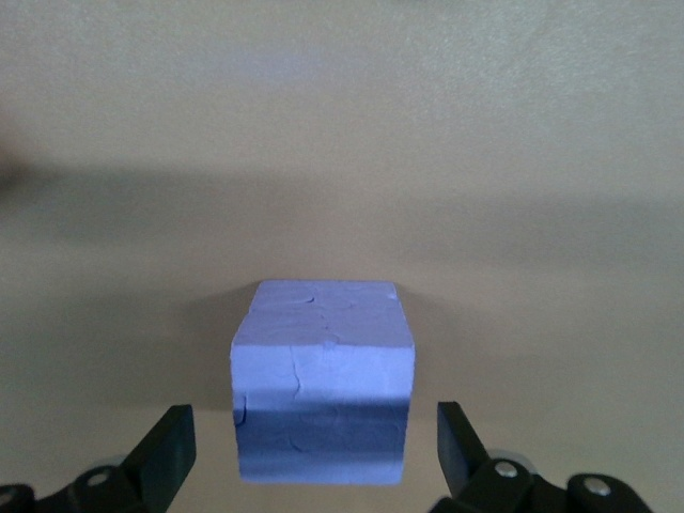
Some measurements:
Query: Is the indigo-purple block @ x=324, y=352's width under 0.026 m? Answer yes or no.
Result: No
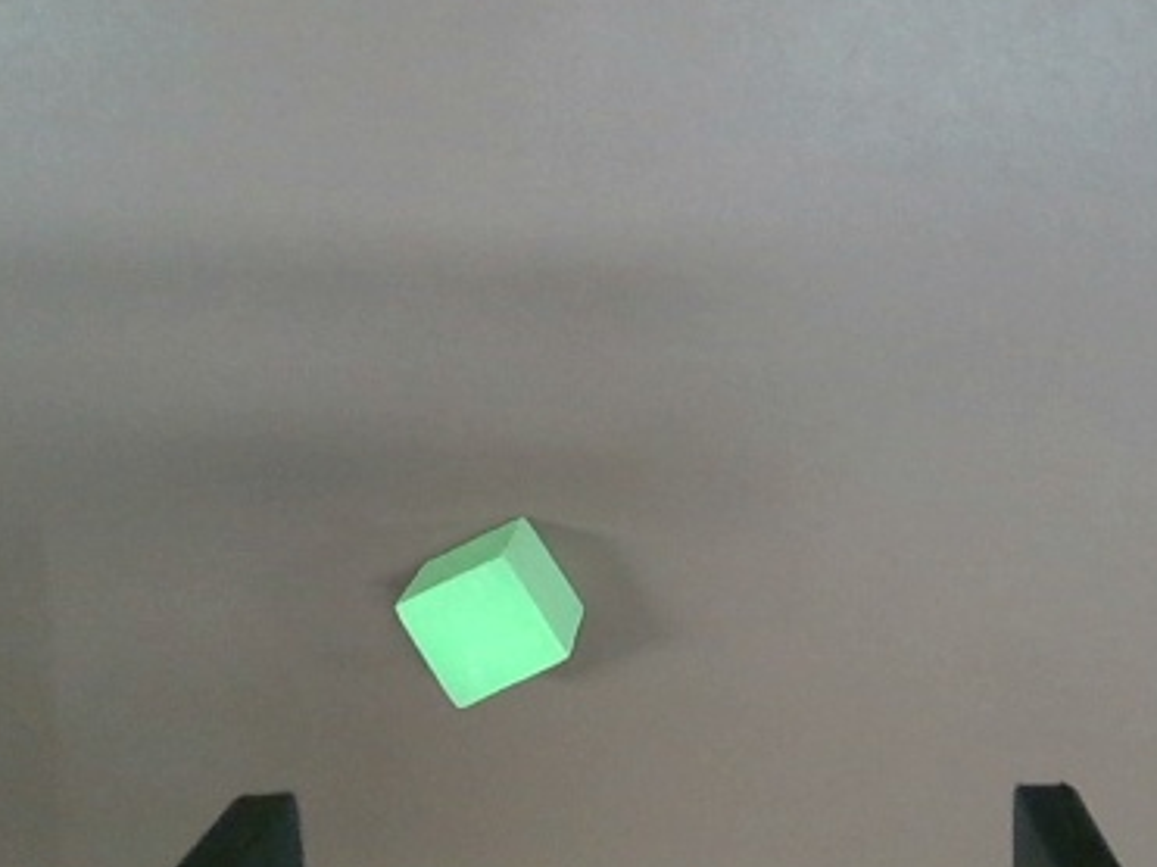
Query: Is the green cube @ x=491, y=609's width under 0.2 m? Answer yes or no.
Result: Yes
